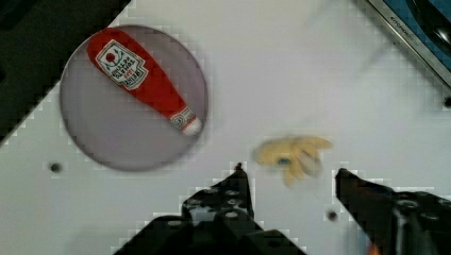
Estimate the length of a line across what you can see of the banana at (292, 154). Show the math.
Physical size ≈ 7.7 cm
Endpoints: (291, 136), (295, 181)
Size in pixels = sqrt((295 - 291)^2 + (181 - 136)^2) = 45 px
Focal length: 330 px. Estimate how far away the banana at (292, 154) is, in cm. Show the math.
Depth = focal length * physical size / size in pixels = 330 * 7.7 / 45 = 56.5 cm
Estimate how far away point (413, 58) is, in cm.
56.3
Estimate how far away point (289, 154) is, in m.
0.550
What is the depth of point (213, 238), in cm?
10.3
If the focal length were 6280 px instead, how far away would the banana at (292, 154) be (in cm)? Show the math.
Depth = focal length * physical size / size in pixels = 6280 * 7.7 / 45 = 1074.6 cm
